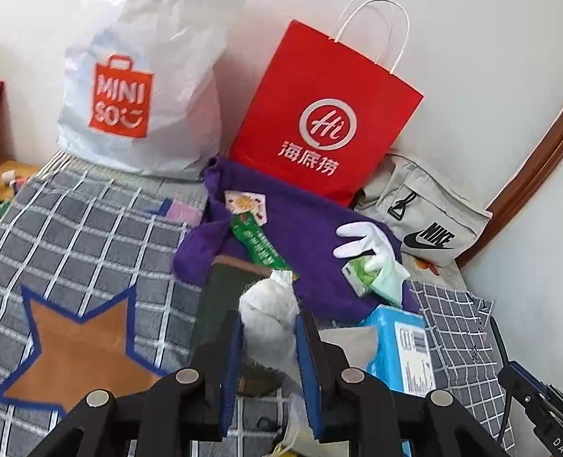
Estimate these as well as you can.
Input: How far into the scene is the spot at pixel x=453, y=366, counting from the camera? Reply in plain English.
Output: From where the picture was taken, the spot at pixel x=453, y=366 is about 16.0 inches away.
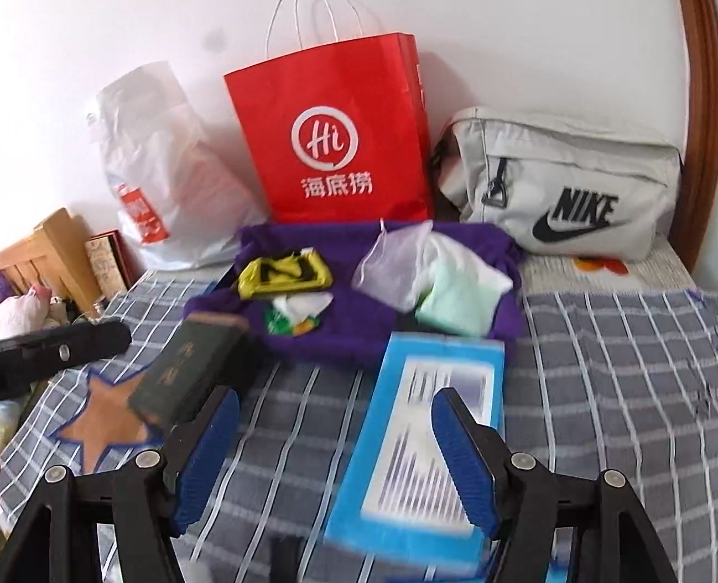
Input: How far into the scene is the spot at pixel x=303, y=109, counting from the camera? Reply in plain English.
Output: From where the picture was taken, the spot at pixel x=303, y=109 is about 14.4 inches away.
